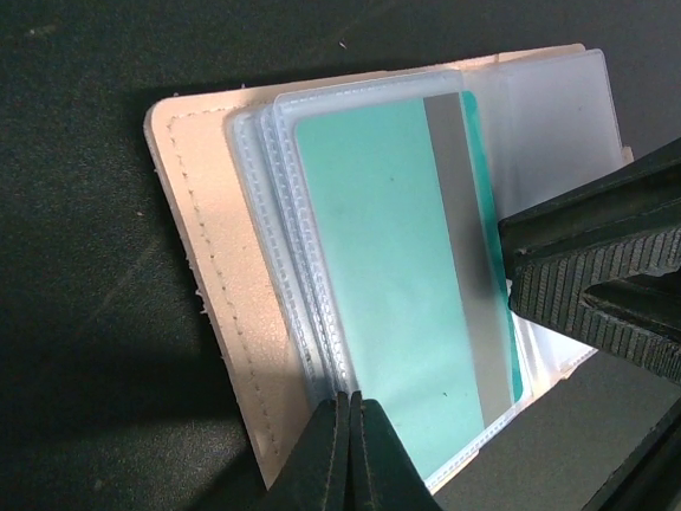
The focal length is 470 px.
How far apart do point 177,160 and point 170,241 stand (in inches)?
0.57

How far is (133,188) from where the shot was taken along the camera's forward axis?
0.080m

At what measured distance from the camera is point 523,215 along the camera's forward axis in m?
0.120

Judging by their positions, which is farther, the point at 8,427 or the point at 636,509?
the point at 636,509

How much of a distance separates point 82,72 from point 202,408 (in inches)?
2.42

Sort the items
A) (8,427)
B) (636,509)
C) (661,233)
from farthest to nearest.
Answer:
(636,509)
(661,233)
(8,427)

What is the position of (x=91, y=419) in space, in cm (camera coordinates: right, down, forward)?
(-4.1, 2.7, 7.5)

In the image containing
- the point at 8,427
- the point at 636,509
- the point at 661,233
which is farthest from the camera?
the point at 636,509

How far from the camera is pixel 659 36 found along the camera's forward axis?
0.708ft

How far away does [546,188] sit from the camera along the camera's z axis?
139 mm

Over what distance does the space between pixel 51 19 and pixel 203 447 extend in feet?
0.252

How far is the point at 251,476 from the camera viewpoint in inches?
3.58

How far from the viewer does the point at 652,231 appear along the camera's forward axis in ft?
0.310

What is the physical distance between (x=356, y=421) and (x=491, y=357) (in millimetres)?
54

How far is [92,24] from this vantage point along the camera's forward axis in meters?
0.077

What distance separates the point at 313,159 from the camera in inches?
3.56

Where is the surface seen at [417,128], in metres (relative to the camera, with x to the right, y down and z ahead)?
(0.017, -0.029, 0.105)

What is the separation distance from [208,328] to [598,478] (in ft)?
0.548

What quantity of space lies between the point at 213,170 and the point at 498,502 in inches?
4.96

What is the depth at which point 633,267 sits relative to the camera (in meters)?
0.098

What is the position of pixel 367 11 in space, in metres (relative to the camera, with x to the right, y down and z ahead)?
(0.006, -0.059, 0.112)

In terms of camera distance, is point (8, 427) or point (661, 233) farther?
point (661, 233)

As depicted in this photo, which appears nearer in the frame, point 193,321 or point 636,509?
point 193,321
